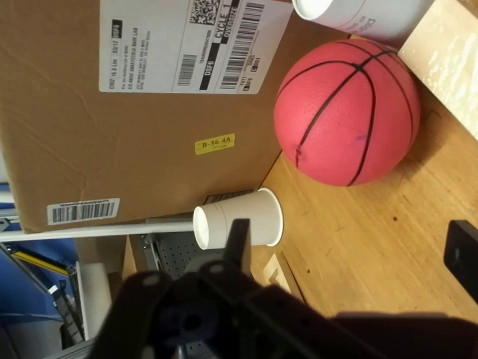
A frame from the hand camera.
What does the ball located at x=348, y=114 measure across? Answer in cm. Round it. -> The breadth of the ball located at x=348, y=114 is about 11 cm.
